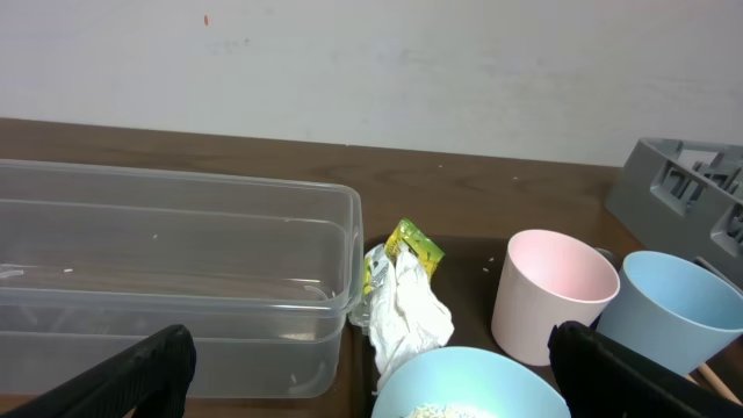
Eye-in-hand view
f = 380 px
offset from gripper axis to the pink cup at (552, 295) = 11.3 cm right, 8.1 cm down
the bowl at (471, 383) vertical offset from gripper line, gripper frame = 13.1 cm down
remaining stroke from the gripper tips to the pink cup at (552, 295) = 11.9 cm
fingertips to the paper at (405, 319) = 18.5 cm
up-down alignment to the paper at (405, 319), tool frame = 12.0 cm down
